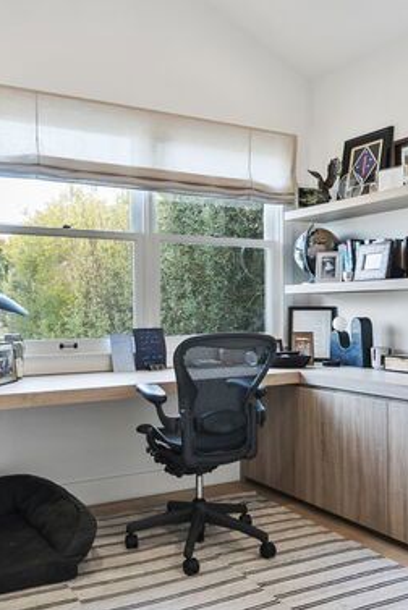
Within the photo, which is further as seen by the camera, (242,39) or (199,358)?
(242,39)

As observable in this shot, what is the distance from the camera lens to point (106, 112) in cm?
349

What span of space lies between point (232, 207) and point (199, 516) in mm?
1921

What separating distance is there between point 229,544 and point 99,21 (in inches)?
110

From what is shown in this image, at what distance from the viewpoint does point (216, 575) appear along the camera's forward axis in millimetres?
2681

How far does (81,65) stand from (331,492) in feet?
8.58

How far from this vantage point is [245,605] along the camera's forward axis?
2.41 metres

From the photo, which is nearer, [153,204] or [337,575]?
[337,575]

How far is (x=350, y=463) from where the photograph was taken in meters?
3.21

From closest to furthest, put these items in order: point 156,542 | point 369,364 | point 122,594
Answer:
point 122,594, point 156,542, point 369,364

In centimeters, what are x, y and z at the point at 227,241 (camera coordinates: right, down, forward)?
(14, -39, 399)

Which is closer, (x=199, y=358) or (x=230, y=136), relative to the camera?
(x=199, y=358)

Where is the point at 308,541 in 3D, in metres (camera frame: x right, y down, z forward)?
(0.48, 1.10, 3.05)

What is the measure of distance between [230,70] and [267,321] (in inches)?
62.1

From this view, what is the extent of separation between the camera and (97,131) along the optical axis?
3466mm

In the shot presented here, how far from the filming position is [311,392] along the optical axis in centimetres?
343

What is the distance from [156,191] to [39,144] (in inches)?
28.0

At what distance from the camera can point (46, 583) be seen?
8.42 ft

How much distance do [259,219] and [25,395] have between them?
6.83 ft

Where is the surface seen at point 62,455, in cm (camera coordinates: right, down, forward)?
(-76, 80, 342)

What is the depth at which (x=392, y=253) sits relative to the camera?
3.49 metres

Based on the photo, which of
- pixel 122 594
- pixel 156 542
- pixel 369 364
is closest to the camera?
pixel 122 594

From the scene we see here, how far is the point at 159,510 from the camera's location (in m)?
3.48
